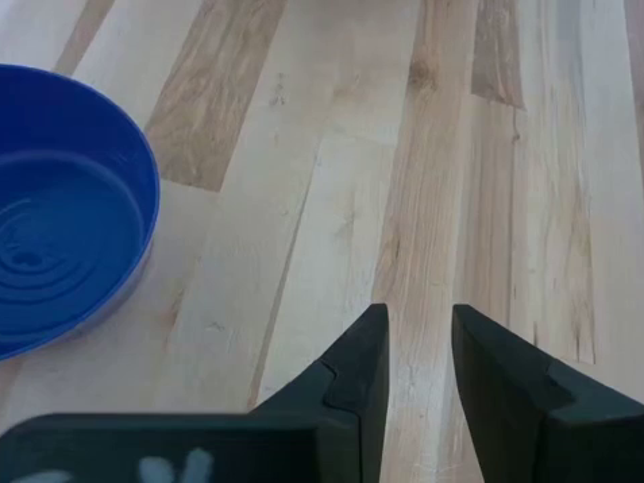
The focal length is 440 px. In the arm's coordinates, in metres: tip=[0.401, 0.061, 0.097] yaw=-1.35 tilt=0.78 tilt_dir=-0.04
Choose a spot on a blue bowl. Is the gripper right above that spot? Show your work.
Blue bowl: pixel (50, 170)
Spot straight below the gripper: (343, 364)
Offset right in the picture ≈ -0.141 m
Offset up in the picture ≈ 0.082 m
Picture right, in the arm's axes = (cos(yaw), sin(yaw)) = (cos(-1.35), sin(-1.35)) = (0.219, -0.976)
Picture up, in the arm's axes = (-sin(yaw), cos(yaw)) = (0.976, 0.219)
Move = offset right × picture right + offset up × picture up = -0.141 × (0.219, -0.976) + 0.082 × (0.976, 0.219) = (0.049, 0.156) m
Target = tip + move = (0.401, 0.061) + (0.049, 0.156) = (0.450, 0.217) m
Length of the move = √(0.049² + 0.156²) = 0.164 m
Lined up (within 0.02 m)? 0.164 ≥ 0.02, so no
